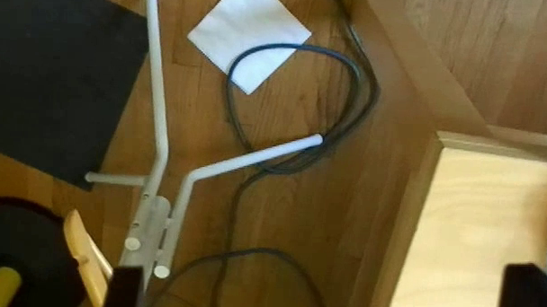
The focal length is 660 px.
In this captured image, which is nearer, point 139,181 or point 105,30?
point 139,181

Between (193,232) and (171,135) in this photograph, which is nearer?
(171,135)

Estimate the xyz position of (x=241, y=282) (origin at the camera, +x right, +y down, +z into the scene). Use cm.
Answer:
(-7.2, 28.7, 144.5)

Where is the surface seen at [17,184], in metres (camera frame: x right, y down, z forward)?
(-0.542, 0.065, 1.348)

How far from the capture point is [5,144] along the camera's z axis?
131.2cm

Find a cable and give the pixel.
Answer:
[286, 166]

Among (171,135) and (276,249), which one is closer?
(171,135)

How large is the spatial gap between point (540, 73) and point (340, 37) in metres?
0.365

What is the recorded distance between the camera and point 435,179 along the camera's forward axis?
53.2cm

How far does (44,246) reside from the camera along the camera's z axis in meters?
1.366

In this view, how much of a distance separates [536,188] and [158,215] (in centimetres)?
49.5

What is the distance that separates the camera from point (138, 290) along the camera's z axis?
0.451 ft

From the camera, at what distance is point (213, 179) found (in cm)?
134.8

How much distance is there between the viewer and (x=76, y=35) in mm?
1224

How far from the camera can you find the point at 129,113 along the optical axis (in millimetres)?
1283

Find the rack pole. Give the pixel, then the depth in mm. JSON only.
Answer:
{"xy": [155, 225], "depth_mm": 849}

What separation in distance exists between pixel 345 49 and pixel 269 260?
0.479 meters

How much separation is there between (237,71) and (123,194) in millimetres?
353

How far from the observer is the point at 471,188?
53.6cm

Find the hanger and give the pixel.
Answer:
(89, 264)
